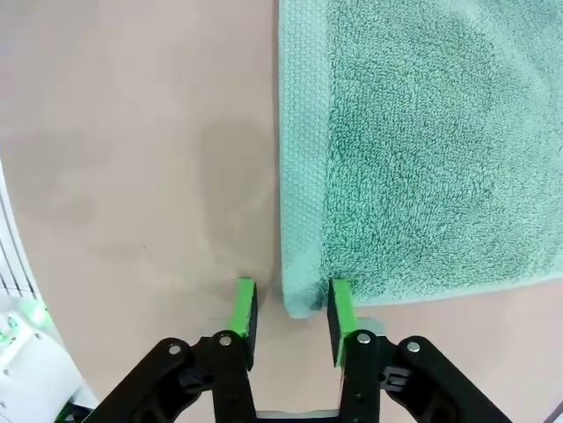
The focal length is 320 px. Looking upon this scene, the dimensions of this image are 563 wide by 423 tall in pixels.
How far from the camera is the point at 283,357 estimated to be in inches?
6.77

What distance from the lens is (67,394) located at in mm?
326

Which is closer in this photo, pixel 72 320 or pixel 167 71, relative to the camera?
pixel 167 71

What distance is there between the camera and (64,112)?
11.3 centimetres

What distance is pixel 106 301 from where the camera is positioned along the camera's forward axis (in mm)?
154

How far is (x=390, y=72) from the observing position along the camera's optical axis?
4.48 inches

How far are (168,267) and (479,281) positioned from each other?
17.0cm

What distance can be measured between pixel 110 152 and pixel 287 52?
84mm

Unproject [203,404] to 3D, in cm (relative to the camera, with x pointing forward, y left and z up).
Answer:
(19.2, 5.5, -13.2)

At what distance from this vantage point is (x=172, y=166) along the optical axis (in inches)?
4.97

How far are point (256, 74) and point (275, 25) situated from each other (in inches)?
0.81

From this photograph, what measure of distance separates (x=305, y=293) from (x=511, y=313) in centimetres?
15.0

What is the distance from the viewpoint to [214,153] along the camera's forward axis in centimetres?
12.5

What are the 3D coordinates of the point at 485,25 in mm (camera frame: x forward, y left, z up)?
(103, -91, 85)

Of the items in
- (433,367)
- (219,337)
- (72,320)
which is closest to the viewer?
(433,367)

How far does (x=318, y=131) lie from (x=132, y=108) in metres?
0.08

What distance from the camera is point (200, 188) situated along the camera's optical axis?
0.13m

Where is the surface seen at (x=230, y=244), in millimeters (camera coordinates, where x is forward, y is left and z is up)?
(141, 23, -13)

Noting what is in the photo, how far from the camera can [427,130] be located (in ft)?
0.40

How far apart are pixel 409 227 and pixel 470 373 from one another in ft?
0.51

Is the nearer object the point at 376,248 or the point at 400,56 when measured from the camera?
the point at 400,56

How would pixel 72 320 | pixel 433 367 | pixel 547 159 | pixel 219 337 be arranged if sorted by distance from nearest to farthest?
pixel 433 367
pixel 219 337
pixel 547 159
pixel 72 320
